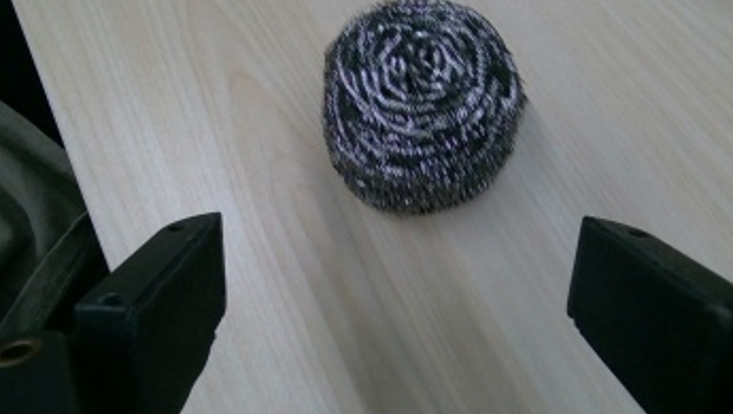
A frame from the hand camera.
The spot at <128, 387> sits 62 millimetres from the camera.
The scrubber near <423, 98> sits 122 millimetres from the camera.
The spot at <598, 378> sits 139 millimetres from the camera.
